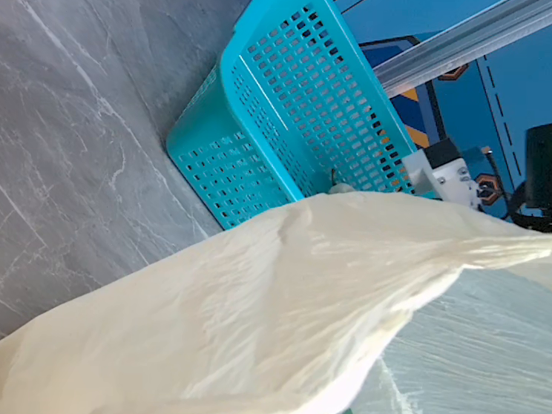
[request] Let me know the depth of the point at (485, 130).
1) 0.427 meters
2) 0.882 meters
3) 0.614 meters
[reply] 2)
[request] What's the depth of the point at (73, 138) in this frame?
1) 0.361 meters
2) 0.083 meters
3) 0.173 meters
[reply] 1)
[request] How do the point at (140, 217) and the point at (318, 97) compare, which is closer to the camera?
1) the point at (318, 97)
2) the point at (140, 217)
[reply] 2)
[request] Which is closest to the camera between the point at (158, 185) and the point at (322, 116)?
1) the point at (158, 185)
2) the point at (322, 116)
[reply] 1)
